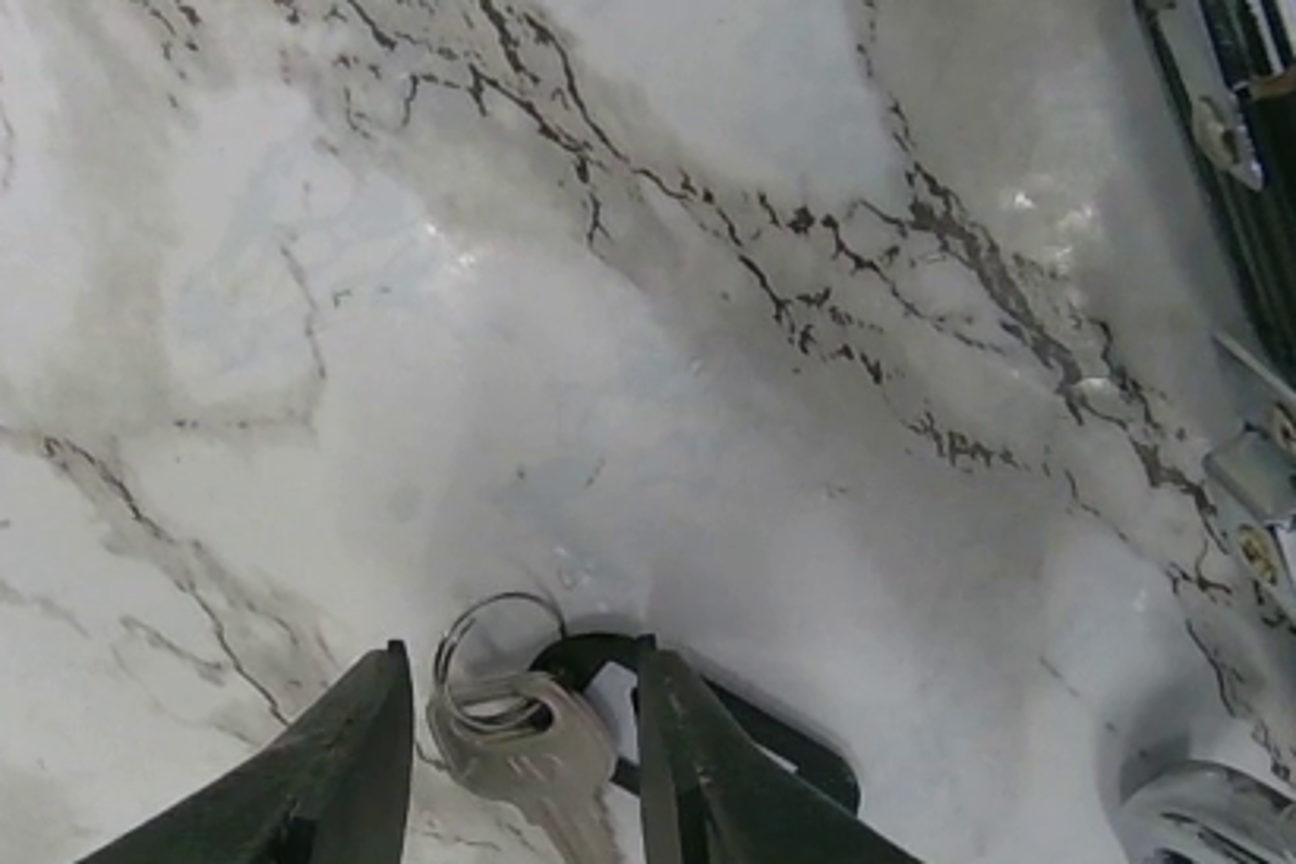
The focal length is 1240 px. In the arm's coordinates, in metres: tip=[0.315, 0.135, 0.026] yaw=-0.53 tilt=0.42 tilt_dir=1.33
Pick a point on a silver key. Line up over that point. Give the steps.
Silver key: at (553, 770)
Going straight down, the gripper lands at: (537, 620)
Gap right in the image: about 0.002 m
Gap up in the image: about -0.023 m
Image right, in the arm's axes = (cos(yaw), sin(yaw)) = (cos(-0.53), sin(-0.53)) = (0.863, -0.506)
Image up, in the arm's axes = (-sin(yaw), cos(yaw)) = (0.506, 0.863)
Move = gap right * image right + gap up * image up = 0.002 * (0.863, -0.506) + (-0.023) * (0.506, 0.863) = (-0.010, -0.021) m
New position = tip + move = (0.315, 0.135) + (-0.010, -0.021) = (0.305, 0.114) m
Distance to move = sqrt((-0.010)^2 + (-0.021)^2) = 0.023 m
Lined up before moving (within 0.02 m)? 0.023 >= 0.02, so no
